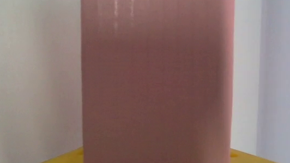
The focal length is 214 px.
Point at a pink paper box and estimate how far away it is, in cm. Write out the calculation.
Location: (155, 71)
Endpoints: (82, 70), (233, 70)
Apparent size = 233 - 82 = 151 px
Actual size ≈ 4.3 cm
Distance = focal length × actual size / apparent size = 214 × 4.3 / 151 = 6.1 cm
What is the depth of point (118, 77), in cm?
5.8
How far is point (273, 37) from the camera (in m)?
0.476
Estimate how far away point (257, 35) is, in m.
0.440
